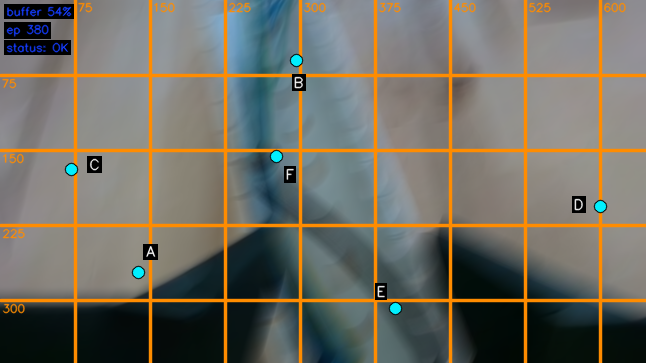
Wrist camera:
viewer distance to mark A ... 15.8 centimeters
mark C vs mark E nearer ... Mark E
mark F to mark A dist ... 8.5 centimeters
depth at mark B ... 19.7 centimeters
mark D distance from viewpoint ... 15.1 centimeters
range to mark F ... 17.5 centimeters
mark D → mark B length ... 16.9 centimeters
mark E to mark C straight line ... 18.2 centimeters
